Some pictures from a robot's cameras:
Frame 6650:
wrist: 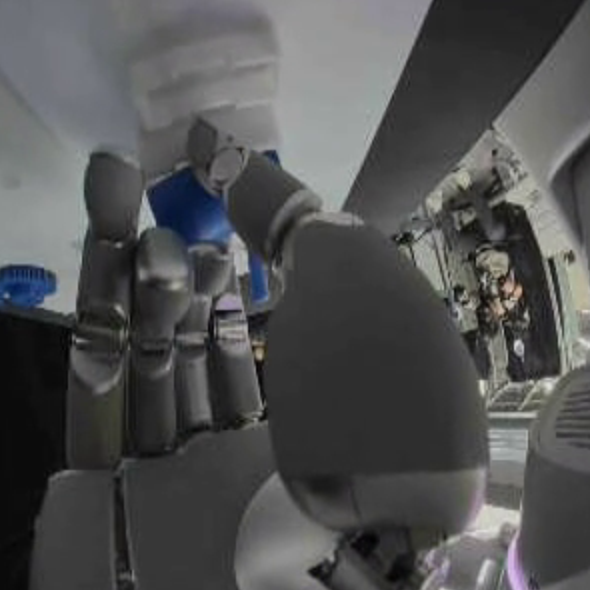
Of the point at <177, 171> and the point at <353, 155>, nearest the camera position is the point at <177, 171>.
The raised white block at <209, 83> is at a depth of 9 centimetres.
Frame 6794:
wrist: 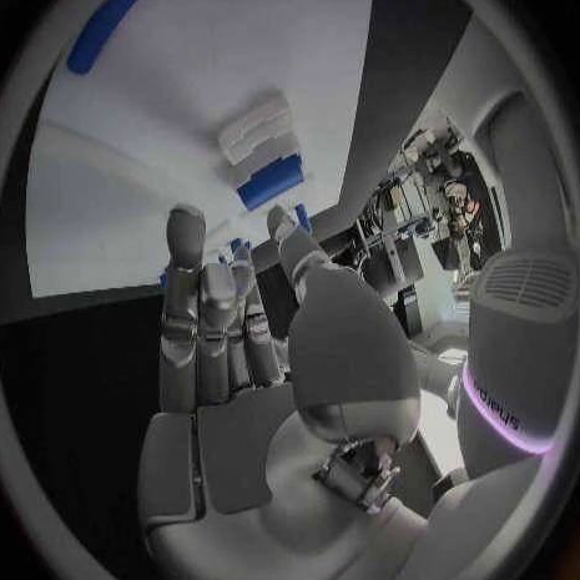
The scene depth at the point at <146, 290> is 31 centimetres.
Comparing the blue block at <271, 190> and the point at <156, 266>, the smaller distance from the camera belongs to the blue block at <271, 190>.
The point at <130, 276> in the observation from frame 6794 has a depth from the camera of 20 centimetres.
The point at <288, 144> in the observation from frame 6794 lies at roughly 13 centimetres from the camera.
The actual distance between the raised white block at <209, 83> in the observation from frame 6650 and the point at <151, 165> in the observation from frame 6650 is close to 5 centimetres.
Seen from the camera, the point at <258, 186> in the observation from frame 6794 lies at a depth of 14 centimetres.
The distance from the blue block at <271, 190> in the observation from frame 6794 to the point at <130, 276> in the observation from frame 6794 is 25 centimetres.
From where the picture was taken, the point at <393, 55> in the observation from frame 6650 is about 10 centimetres away.
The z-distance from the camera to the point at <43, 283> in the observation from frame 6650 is 18 centimetres.
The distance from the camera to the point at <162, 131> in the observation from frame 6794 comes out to 7 centimetres.
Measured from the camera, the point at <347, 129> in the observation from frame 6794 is 14 centimetres away.
